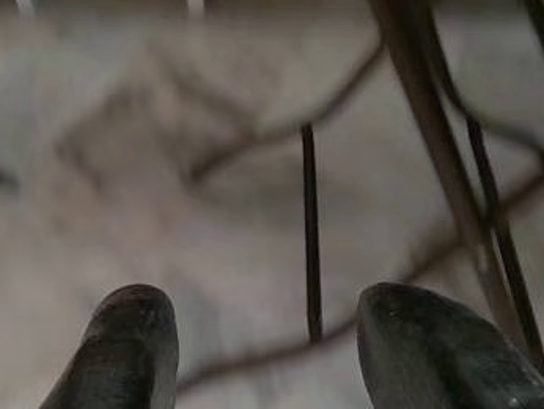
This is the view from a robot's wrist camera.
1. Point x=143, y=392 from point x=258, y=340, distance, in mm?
810 millimetres.
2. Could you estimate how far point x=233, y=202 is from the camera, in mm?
1025 millimetres.
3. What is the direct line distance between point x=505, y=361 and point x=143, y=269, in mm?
886 millimetres.
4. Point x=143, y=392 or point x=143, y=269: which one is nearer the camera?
Point x=143, y=392.
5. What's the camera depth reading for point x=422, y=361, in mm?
75 millimetres.
